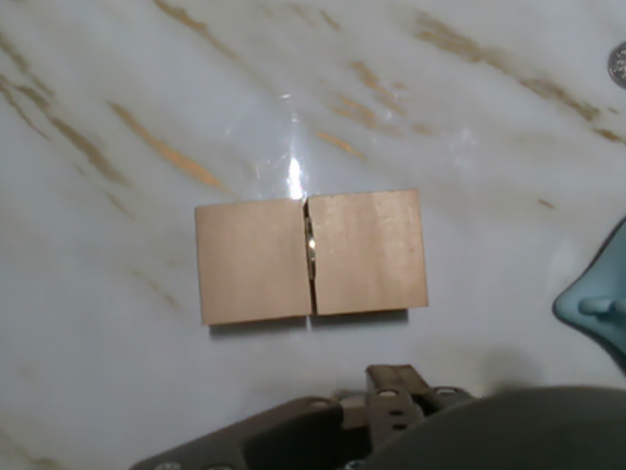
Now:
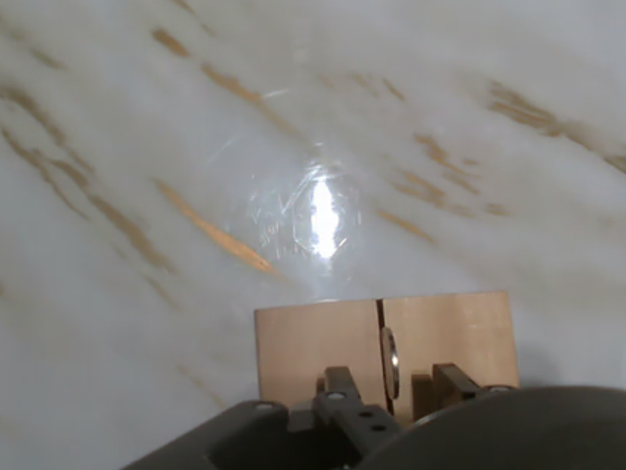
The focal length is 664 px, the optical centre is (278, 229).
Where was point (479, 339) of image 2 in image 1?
[392, 231]
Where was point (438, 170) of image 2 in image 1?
[369, 93]
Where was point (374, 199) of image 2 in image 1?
[311, 120]
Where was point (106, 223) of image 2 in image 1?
[67, 142]
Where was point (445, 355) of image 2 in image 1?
[360, 245]
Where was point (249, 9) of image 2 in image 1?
out of view
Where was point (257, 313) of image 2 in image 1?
[196, 210]
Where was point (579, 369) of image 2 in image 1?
[493, 269]
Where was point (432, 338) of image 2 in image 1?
[350, 230]
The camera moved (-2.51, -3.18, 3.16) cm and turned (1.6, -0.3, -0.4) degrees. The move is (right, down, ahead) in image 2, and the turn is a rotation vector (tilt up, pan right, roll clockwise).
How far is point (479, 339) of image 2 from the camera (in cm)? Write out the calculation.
In image 1: (392, 231)
Lens distortion: small
Without the rotation = (392, 231) rotated by (-1.6, 0.3, 0.4) degrees = (396, 250)
Shift in y = 250 - 339 = -89 px
Pixels from centre = 250 - 229 = 21 px
Depth = (focal length * move down - pixels from centre * move ahead) / shift = (664 * (-3.18) - 21 * 3.16) / (-89) = (-2111.52 - 66.36) / (-89) = -2177.88 / (-89) = 24.5 cm
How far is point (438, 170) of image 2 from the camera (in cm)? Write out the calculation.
In image 1: (369, 93)
Lens distortion: small
Without the rotation = (369, 93) rotated by (-1.6, 0.3, 0.4) degrees = (373, 113)
Shift in x = 373 - 438 = -65 px
Pixels from centre = 373 - 278 = 95 px
Depth = (focal length * move right - pixels from centre * move ahead) / shift = (664 * (-2.51) - 95 * 3.16) / (-65) = (-1666.64 - 300.2) / (-65) = -1966.84 / (-65) = 30.3 cm
